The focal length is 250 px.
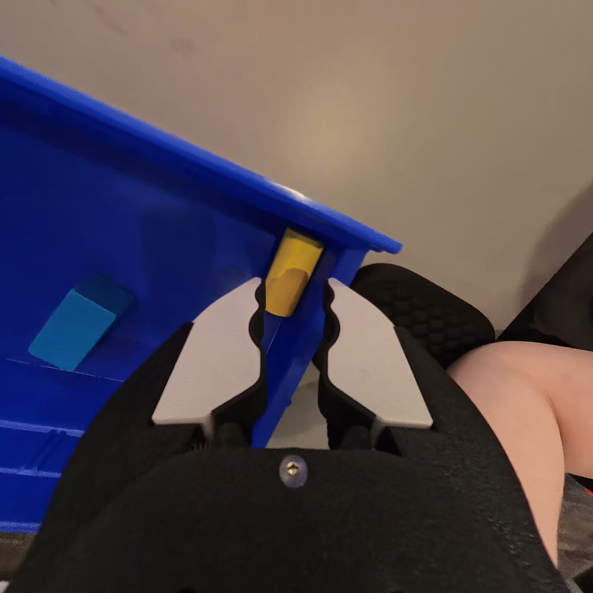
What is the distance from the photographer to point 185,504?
45mm

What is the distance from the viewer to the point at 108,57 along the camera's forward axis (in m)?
0.142

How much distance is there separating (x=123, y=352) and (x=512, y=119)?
357mm

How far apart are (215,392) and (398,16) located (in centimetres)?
23.2

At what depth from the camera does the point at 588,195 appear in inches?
8.61

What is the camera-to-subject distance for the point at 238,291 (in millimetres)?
114

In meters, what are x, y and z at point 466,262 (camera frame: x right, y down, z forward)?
(0.156, -0.031, 0.229)

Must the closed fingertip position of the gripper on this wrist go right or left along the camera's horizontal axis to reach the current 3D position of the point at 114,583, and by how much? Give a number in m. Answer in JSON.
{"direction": "left", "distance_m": 0.026}

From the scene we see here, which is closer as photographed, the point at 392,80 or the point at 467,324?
the point at 392,80

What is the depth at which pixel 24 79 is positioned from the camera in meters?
0.068

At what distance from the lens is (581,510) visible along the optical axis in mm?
2104

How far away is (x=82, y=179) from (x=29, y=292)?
0.095 m

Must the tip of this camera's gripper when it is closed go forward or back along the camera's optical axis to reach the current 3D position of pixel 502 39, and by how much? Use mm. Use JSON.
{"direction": "forward", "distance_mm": 20}

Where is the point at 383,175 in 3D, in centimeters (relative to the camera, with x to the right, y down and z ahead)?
(6.6, -9.2, 18.9)

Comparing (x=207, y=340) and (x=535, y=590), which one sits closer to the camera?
(x=535, y=590)

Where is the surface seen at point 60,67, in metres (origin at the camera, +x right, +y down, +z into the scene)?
(-0.133, -0.129, 0.140)

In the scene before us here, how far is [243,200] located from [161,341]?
0.137 metres

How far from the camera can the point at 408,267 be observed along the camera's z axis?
0.223m

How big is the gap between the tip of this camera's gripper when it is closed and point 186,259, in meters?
0.096

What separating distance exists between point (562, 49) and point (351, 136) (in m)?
0.156

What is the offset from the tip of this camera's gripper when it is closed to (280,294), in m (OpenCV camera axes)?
(-0.011, 0.006, 0.035)

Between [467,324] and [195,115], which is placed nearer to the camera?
[195,115]

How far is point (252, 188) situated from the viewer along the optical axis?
94 millimetres

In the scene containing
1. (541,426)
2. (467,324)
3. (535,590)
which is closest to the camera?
(535,590)

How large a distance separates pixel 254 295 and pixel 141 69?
155 mm

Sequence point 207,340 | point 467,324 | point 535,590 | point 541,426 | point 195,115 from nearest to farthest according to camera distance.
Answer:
point 535,590 < point 207,340 < point 195,115 < point 541,426 < point 467,324

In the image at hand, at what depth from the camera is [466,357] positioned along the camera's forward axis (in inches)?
9.37
